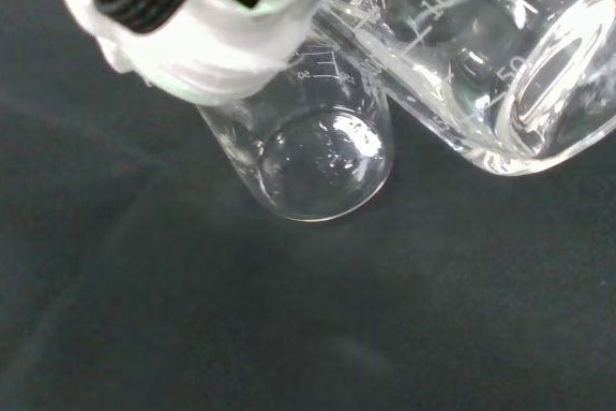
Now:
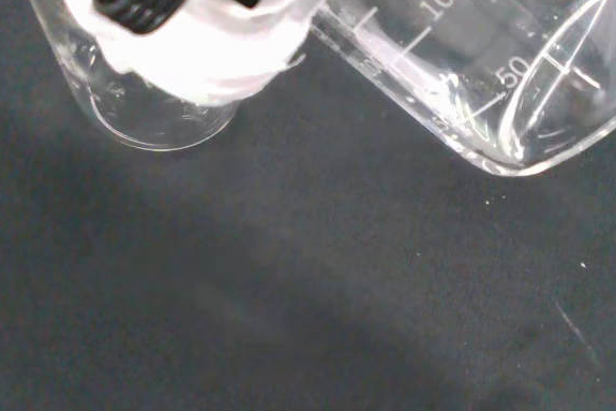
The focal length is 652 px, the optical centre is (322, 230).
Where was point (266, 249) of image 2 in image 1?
[432, 296]
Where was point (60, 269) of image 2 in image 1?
[243, 337]
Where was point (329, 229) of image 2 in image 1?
[497, 268]
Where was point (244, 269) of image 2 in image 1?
[412, 319]
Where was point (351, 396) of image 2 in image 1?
out of view
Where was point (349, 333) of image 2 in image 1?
[535, 374]
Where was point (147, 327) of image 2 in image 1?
[323, 384]
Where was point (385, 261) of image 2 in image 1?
[565, 294]
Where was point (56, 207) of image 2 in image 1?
[237, 282]
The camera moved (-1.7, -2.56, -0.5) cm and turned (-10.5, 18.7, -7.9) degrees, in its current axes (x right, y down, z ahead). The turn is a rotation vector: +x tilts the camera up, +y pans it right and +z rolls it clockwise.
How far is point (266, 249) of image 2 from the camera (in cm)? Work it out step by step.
In image 1: (432, 296)
Lens distortion: small
Without the rotation = (432, 296) rotated by (10.5, -18.7, 7.9) degrees = (216, 175)
Shift in y = 175 - 249 = -74 px
Pixels from centre = 175 - 230 = -55 px
Depth = (focal length * move down - pixels from centre * move ahead) / shift = (652 * (-2.56) - (-55) * (-0.5)) / (-74) = (-1669.12 - 27.5) / (-74) = -1696.62 / (-74) = 22.9 cm
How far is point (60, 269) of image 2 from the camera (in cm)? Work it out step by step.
In image 1: (243, 337)
Lens distortion: small
Without the rotation = (243, 337) rotated by (10.5, -18.7, 7.9) degrees = (5, 192)
Shift in y = 192 - 269 = -77 px
Pixels from centre = 192 - 230 = -38 px
Depth = (focal length * move down - pixels from centre * move ahead) / shift = (652 * (-2.56) - (-38) * (-0.5)) / (-77) = (-1669.12 - 19) / (-77) = -1688.12 / (-77) = 21.9 cm
